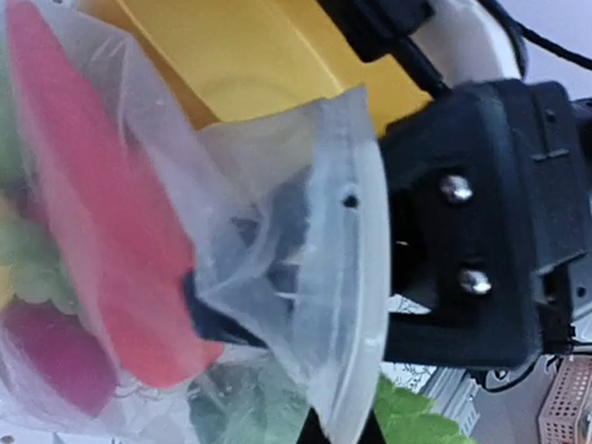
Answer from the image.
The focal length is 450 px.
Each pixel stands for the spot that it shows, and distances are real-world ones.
### Let me check the distance from the spot at <115, 9> to the spot at <480, 174>.
It's about 15.8 centimeters.

### Tell me which of the spot at <546, 273> and the spot at <60, 29> is more distant from the lens.
That's the spot at <60, 29>.

### What's the depth of the spot at <318, 196> in this frame?
Approximately 9.3 centimeters.

### whether the spot at <41, 392> is farther from the viewer than the spot at <563, 375>
No

